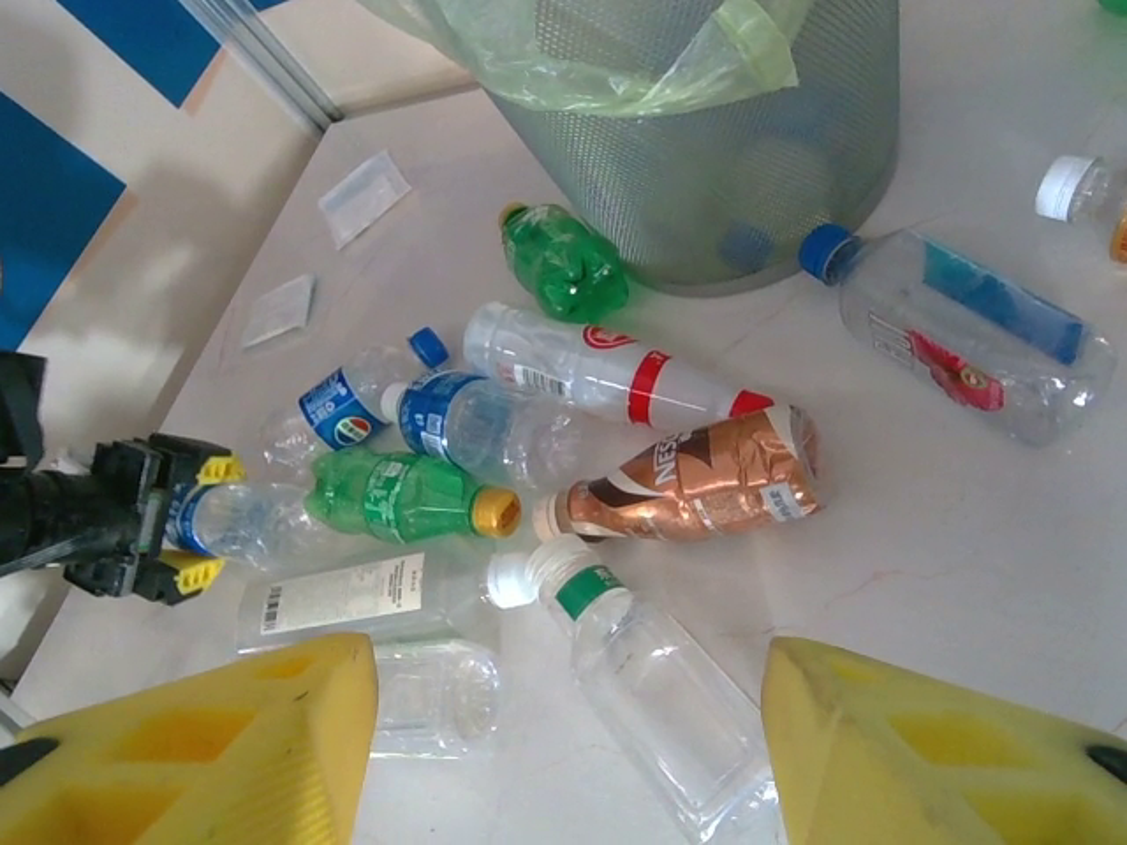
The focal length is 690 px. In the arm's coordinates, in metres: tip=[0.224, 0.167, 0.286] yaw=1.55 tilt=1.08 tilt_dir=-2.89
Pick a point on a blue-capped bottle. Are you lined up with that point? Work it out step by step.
Blue-capped bottle: pixel (1008, 352)
Spot straight below the gripper: (843, 787)
Error right in the image ~ 0.109 m
Error up in the image ~ 0.165 m
Image right, in the arm's axes = (cos(yaw), sin(yaw)) = (cos(1.55), sin(1.55)) = (0.021, 1.000)
Image up, in the arm's axes = (-sin(yaw), cos(yaw)) = (-1.000, 0.021)
Move = error right * image right + error up * image up = 0.109 * (0.021, 1.000) + 0.165 * (-1.000, 0.021) = (-0.163, 0.112) m
Target = tip + move = (0.224, 0.167) + (-0.163, 0.112) = (0.061, 0.279) m
Length of the move = sqrt((-0.163)**2 + 0.112**2) = 0.198 m
Lined up (within 0.02 m)? 0.198 >= 0.02, so no
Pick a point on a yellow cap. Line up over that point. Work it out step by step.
Yellow cap: pixel (495, 502)
Spot straight below the gripper: (843, 787)
Error right in the image ~ -0.162 m
Error up in the image ~ 0.152 m
Image right, in the arm's axes = (cos(yaw), sin(yaw)) = (cos(1.55), sin(1.55)) = (0.021, 1.000)
Image up, in the arm's axes = (-sin(yaw), cos(yaw)) = (-1.000, 0.021)
Move = error right * image right + error up * image up = -0.162 * (0.021, 1.000) + 0.152 * (-1.000, 0.021) = (-0.155, -0.159) m
Target = tip + move = (0.224, 0.167) + (-0.155, -0.159) = (0.069, 0.008) m
Length of the move = sqrt((-0.155)**2 + (-0.159)**2) = 0.222 m
Lined up before moving (within 0.02 m)? 0.222 >= 0.02, so no
